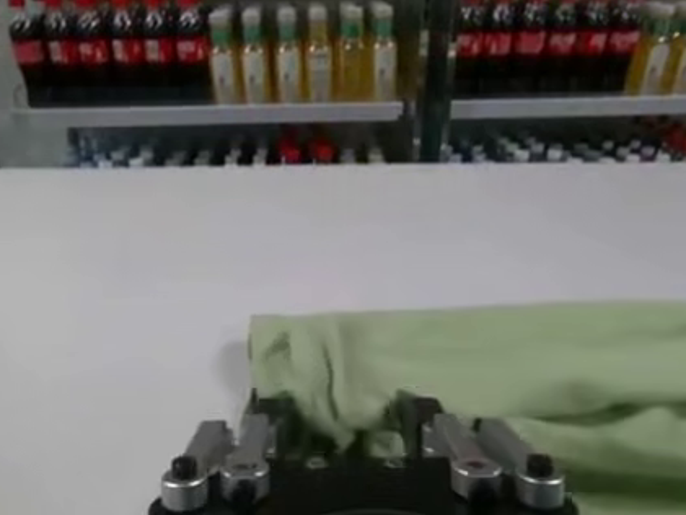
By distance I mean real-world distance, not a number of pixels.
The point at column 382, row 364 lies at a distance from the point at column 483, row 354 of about 5.9 cm.
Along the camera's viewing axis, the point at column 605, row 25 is 123.1 cm out.
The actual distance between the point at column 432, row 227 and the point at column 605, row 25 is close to 105.3 cm.
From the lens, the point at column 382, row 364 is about 29.8 cm away.
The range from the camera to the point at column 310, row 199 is 49.6 cm.
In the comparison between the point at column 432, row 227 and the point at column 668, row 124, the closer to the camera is the point at column 432, row 227.
